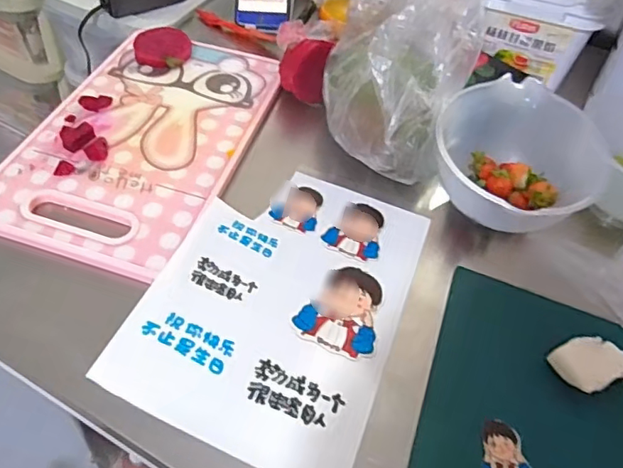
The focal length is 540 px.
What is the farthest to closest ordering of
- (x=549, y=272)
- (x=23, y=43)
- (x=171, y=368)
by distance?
(x=23, y=43)
(x=549, y=272)
(x=171, y=368)

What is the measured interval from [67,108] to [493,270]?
492 mm

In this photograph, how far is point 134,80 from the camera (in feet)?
2.097

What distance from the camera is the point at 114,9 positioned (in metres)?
0.734

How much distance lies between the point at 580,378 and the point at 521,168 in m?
0.212

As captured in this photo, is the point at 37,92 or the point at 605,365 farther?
the point at 37,92

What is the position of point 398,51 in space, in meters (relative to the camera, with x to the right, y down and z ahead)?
(0.082, -0.172, 0.496)

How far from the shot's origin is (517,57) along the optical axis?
69.1cm

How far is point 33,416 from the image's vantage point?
1161 mm

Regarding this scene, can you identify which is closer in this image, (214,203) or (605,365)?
(605,365)

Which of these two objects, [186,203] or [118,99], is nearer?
[186,203]

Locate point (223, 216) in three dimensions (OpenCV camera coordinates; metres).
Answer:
(-0.087, -0.018, 0.524)

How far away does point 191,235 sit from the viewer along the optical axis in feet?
1.647

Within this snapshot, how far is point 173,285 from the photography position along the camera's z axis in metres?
0.472

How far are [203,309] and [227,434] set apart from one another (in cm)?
10.5

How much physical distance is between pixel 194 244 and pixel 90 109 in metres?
0.229

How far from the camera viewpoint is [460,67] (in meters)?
0.514

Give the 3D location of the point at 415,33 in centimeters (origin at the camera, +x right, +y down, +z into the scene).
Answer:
(10.4, -20.0, 52.7)

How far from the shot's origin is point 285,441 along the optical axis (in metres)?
0.417

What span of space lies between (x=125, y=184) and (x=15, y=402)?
33.82 inches

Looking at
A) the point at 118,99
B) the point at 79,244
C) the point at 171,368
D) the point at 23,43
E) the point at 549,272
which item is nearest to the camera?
the point at 171,368

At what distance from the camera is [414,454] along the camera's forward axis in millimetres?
421

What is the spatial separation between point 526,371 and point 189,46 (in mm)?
530
